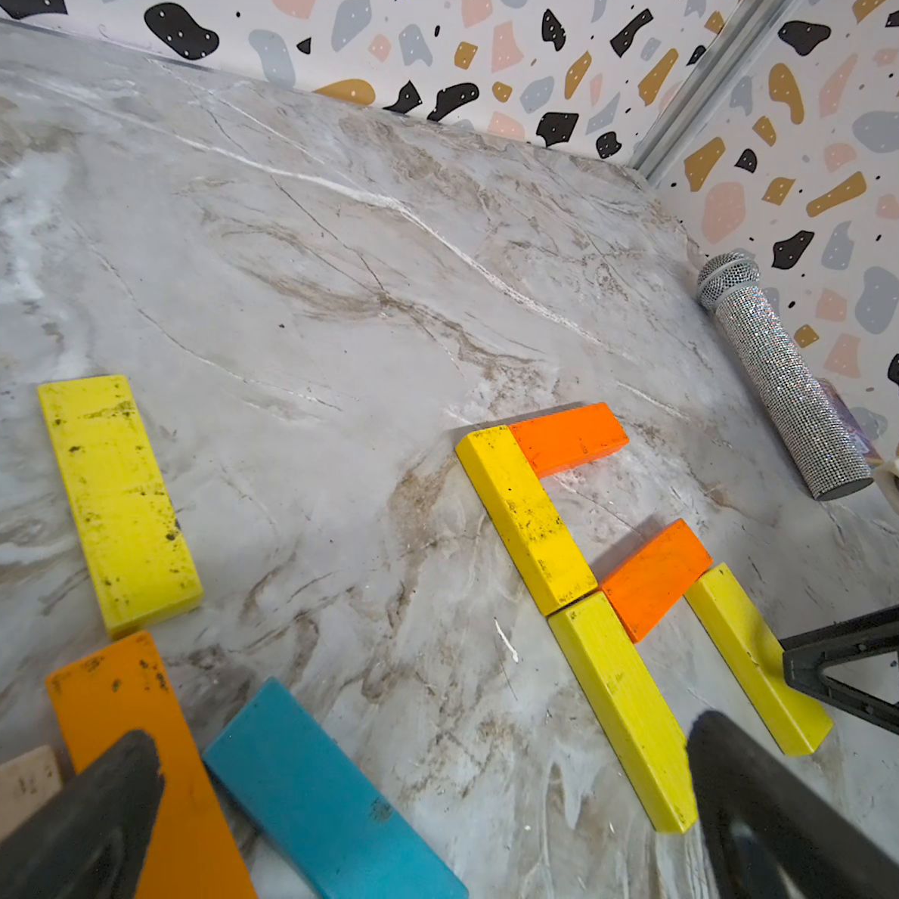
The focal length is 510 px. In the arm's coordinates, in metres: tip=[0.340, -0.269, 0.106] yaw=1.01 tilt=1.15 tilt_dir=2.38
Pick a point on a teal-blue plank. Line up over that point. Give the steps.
Teal-blue plank: at (315, 806)
Going straight down, the gripper lands at: (300, 794)
Gap right in the picture ≈ 0.005 m
Gap up in the picture ≈ -0.003 m
Picture right, in the arm's axes = (cos(yaw), sin(yaw)) = (cos(1.01), sin(1.01)) = (0.532, 0.847)
Picture up, in the arm's axes = (-sin(yaw), cos(yaw)) = (-0.847, 0.532)
Move = gap right × picture right + gap up × picture up = 0.005 × (0.532, 0.847) + (-0.003) × (-0.847, 0.532) = (0.005, 0.003) m
Target = tip + move = (0.340, -0.269) + (0.005, 0.003) = (0.345, -0.266) m
Length of the move = √(0.005² + 0.003²) = 0.006 m
Lined up already (within 0.02 m)? 0.006 < 0.02, so yes
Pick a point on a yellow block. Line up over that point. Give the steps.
Yellow block: at (134, 544)
Going straight down, the gripper lands at: (300, 794)
Gap right in the picture ≈ -0.065 m
Gap up in the picture ≈ 0.063 m
Picture right, in the arm's axes = (cos(yaw), sin(yaw)) = (cos(1.01), sin(1.01)) = (0.532, 0.847)
Picture up, in the arm's axes = (-sin(yaw), cos(yaw)) = (-0.847, 0.532)
Move = gap right × picture right + gap up × picture up = -0.065 × (0.532, 0.847) + 0.063 × (-0.847, 0.532) = (-0.088, -0.022) m
Target = tip + move = (0.340, -0.269) + (-0.088, -0.022) = (0.252, -0.291) m
Length of the move = √((-0.088)² + (-0.022)²) = 0.091 m
Lined up already (within 0.02 m)? 0.091 ≥ 0.02, so no
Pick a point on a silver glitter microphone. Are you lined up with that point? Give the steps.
Silver glitter microphone: at (834, 469)
Going straight down, the gripper lands at: (300, 794)
Gap right in the picture ≈ 0.374 m
Gap up in the picture ≈ 0.206 m
Picture right, in the arm's axes = (cos(yaw), sin(yaw)) = (cos(1.01), sin(1.01)) = (0.532, 0.847)
Picture up, in the arm's axes = (-sin(yaw), cos(yaw)) = (-0.847, 0.532)
Move = gap right × picture right + gap up × picture up = 0.374 × (0.532, 0.847) + 0.206 × (-0.847, 0.532) = (0.024, 0.426) m
Target = tip + move = (0.340, -0.269) + (0.024, 0.426) = (0.364, 0.157) m
Length of the move = √(0.024² + 0.426²) = 0.427 m
Lined up (within 0.02 m)? 0.427 ≥ 0.02, so no
